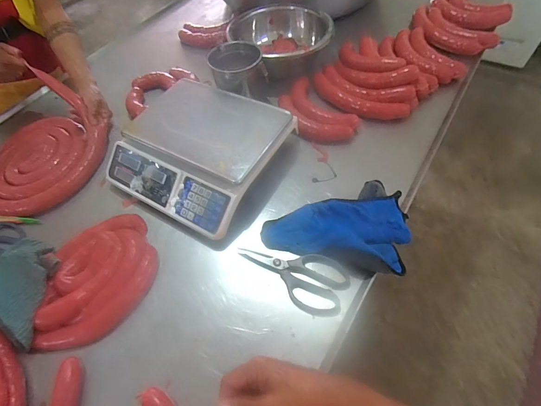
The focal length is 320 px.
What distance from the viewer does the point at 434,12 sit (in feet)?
3.325

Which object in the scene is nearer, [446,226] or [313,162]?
[313,162]

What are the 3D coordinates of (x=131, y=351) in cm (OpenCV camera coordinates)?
(-23.5, 25.0, 51.3)

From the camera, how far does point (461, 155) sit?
1.785m

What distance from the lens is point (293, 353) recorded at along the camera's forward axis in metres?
0.518

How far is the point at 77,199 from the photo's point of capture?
0.710m

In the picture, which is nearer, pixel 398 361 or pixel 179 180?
pixel 179 180

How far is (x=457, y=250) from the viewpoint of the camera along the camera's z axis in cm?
148.2

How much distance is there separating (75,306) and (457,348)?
4.332ft

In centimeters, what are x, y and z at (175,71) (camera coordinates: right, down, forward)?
(-28.7, -39.4, 92.6)

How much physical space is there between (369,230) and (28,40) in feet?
3.377

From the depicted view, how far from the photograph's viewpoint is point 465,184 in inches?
69.09

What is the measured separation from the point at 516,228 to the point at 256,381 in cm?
167.5

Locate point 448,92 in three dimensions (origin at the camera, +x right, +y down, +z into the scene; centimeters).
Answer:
(45.9, -28.9, 86.8)

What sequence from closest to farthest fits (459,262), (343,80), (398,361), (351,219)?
(351,219) → (343,80) → (398,361) → (459,262)

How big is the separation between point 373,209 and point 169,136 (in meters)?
0.444

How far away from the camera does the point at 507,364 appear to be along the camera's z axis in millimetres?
1223

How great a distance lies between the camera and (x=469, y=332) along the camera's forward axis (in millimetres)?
1290

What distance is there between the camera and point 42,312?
511 mm

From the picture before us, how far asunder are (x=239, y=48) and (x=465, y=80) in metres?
0.597

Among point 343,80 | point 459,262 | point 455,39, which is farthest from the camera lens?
point 459,262

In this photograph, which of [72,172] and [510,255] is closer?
[72,172]

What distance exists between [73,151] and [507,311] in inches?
64.07
